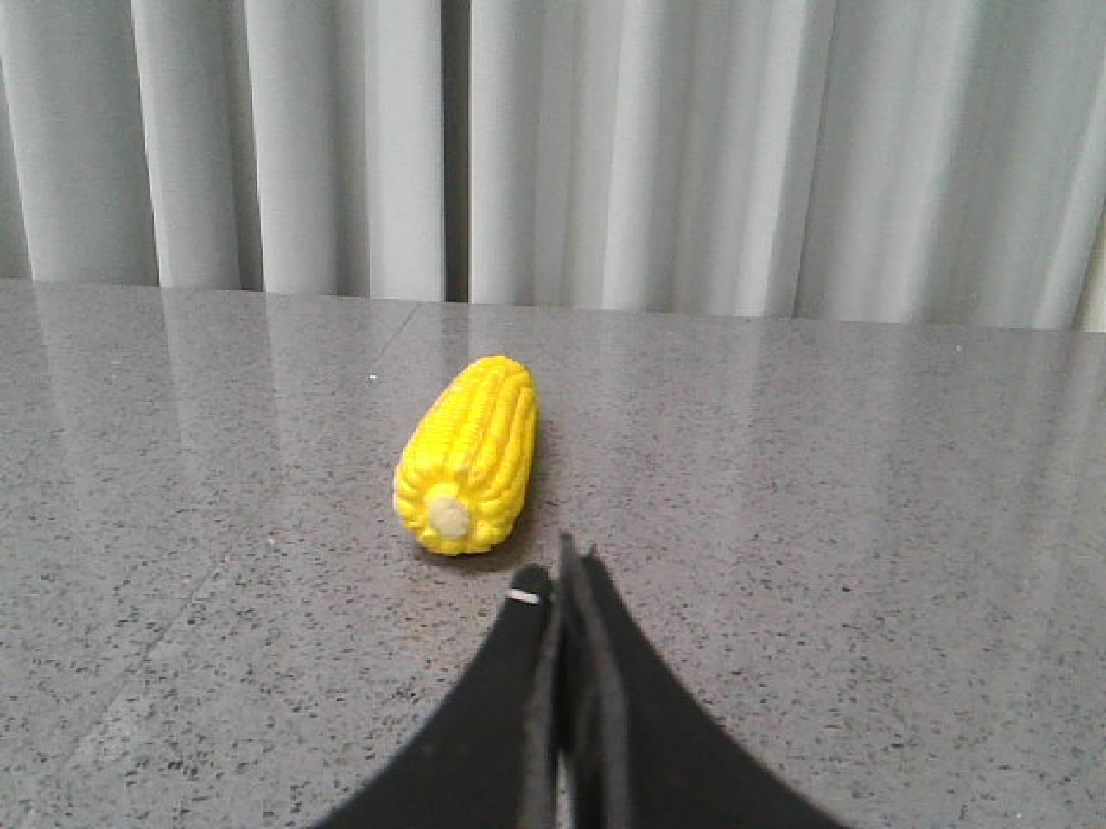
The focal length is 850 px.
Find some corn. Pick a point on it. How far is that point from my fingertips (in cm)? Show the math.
Where the fingertips would meet: pixel (569, 627), depth ≈ 11.7 cm
Corn: pixel (465, 460), depth ≈ 31.0 cm
Forward = object depth - fingertip depth = 31.0 - 11.7 = 19.3 cm
Right of the fingertips ≈ -3.3 cm
Down from the fingertips ≈ -0.8 cm
Straight-line distance = √(forward² + right² + down²) = √(19.3² + (-3.3)² + (-0.8)²) = 19.6 cm
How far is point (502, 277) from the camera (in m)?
0.710
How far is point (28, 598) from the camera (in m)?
0.296
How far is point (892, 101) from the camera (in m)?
0.661
